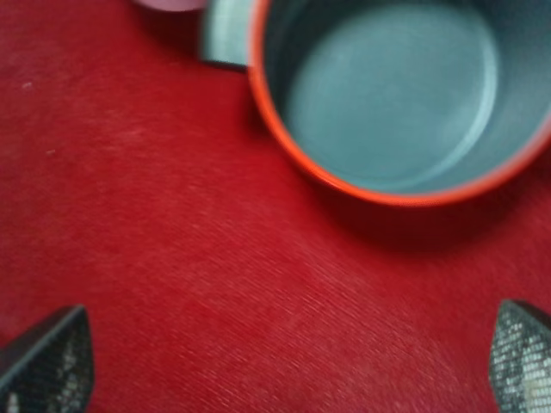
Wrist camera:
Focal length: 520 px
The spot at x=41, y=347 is 20.9 cm above the table.
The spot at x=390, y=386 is 0.0 cm above the table.
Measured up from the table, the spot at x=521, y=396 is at 20.1 cm.
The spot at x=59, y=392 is 20.3 cm above the table.
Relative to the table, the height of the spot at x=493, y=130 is 2.1 cm.
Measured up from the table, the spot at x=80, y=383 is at 19.5 cm.
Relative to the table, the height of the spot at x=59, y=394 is 20.4 cm.
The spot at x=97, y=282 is 0.0 cm above the table.
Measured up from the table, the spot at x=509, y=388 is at 19.6 cm.
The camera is 29.9 cm above the table.
